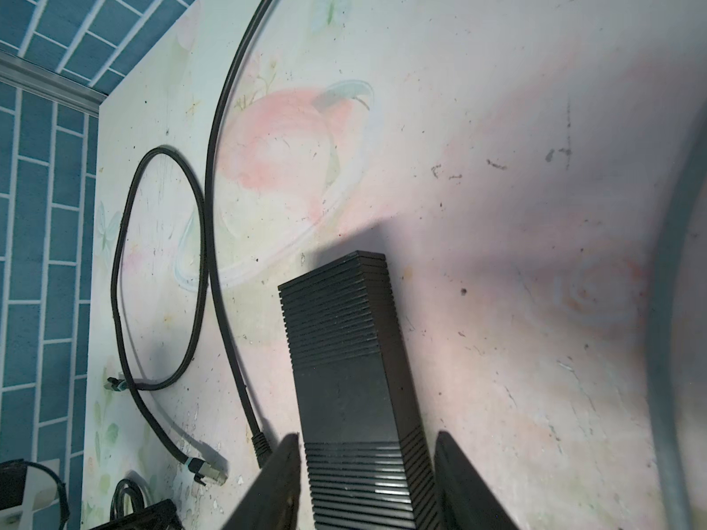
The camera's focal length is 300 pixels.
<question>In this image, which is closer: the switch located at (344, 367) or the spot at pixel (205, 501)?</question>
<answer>the switch located at (344, 367)</answer>
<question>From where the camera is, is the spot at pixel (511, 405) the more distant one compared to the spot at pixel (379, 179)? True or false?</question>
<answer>false</answer>
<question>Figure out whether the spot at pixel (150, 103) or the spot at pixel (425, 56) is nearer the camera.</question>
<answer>the spot at pixel (425, 56)</answer>
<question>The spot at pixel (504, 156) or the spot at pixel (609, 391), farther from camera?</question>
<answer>the spot at pixel (504, 156)</answer>
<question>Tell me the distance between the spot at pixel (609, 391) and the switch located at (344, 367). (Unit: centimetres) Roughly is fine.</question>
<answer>11 cm</answer>
